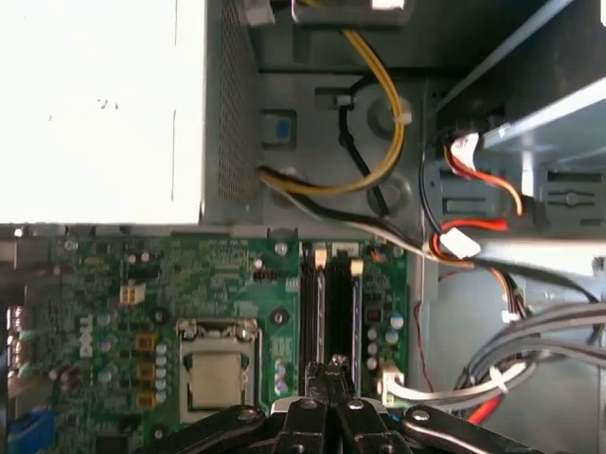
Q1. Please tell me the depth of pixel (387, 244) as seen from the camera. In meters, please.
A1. 0.234 meters

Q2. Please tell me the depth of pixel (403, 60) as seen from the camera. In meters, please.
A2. 0.219 meters

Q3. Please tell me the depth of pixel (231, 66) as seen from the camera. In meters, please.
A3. 0.129 meters

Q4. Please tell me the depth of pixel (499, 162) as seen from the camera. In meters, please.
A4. 0.213 meters

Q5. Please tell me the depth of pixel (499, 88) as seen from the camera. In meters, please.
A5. 0.164 meters

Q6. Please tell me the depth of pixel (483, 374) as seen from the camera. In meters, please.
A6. 0.189 meters

